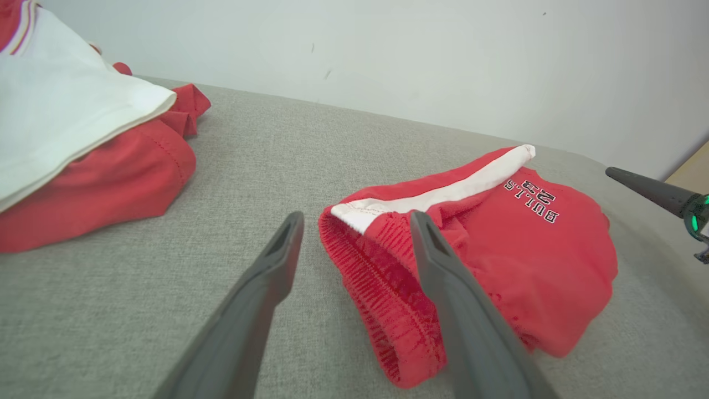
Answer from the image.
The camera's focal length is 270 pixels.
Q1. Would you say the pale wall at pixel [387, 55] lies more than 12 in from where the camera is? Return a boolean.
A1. True

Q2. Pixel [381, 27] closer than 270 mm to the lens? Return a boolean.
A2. False

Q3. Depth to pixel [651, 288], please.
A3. Approx. 24.4 cm.

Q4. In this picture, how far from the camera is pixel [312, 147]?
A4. Approx. 25.5 cm.

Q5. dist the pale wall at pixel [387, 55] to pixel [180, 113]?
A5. Approx. 39.2 cm.

